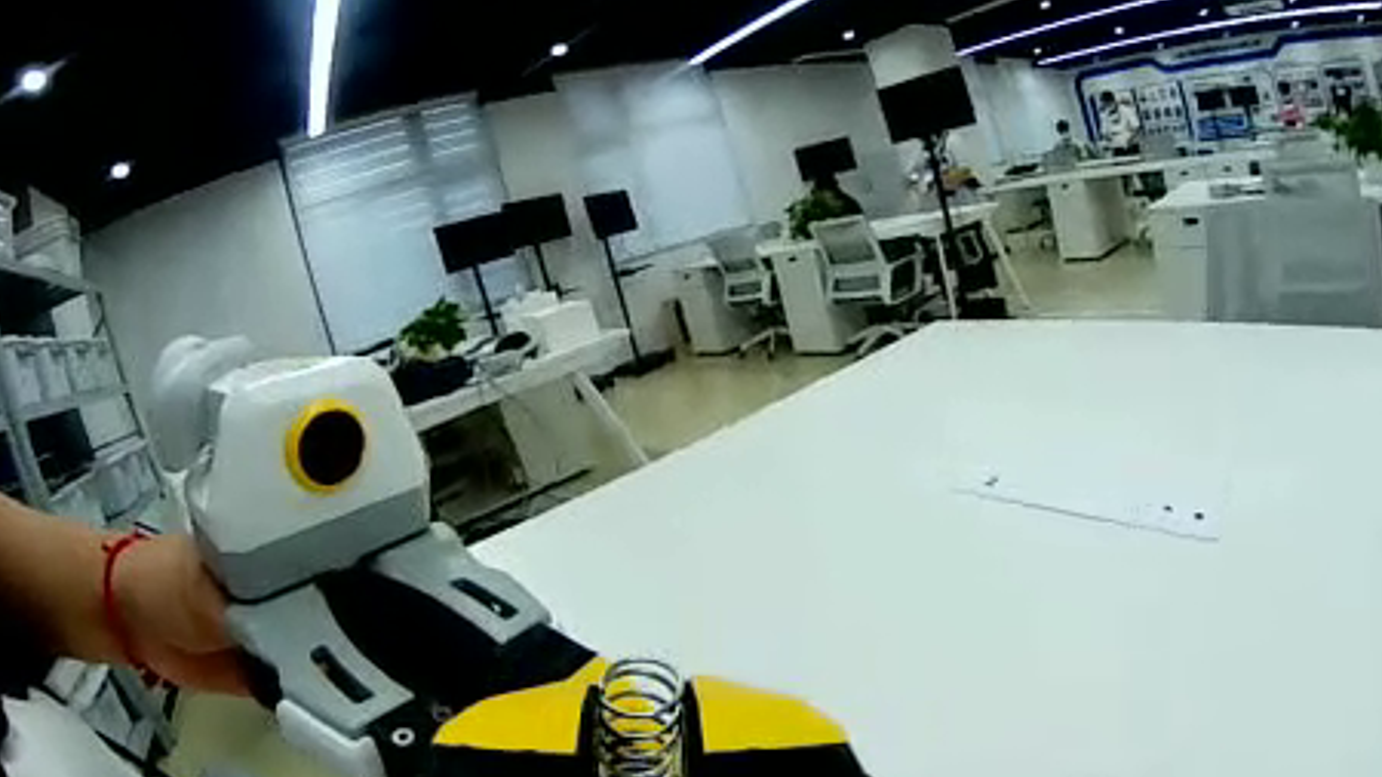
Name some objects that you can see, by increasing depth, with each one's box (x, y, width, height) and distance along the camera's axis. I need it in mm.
black monitor: [878, 64, 99, 77], 3228 mm
white office chair: [808, 215, 119, 141], 3685 mm
white window blind: [286, 101, 233, 249], 4374 mm
black monitor: [433, 212, 80, 61], 4424 mm
white office chair: [706, 230, 86, 129], 4601 mm
black monitor: [504, 193, 67, 56], 4676 mm
black monitor: [584, 190, 55, 50], 4964 mm
white window blind: [556, 64, 193, 191], 5359 mm
black monitor: [792, 138, 65, 46], 5608 mm

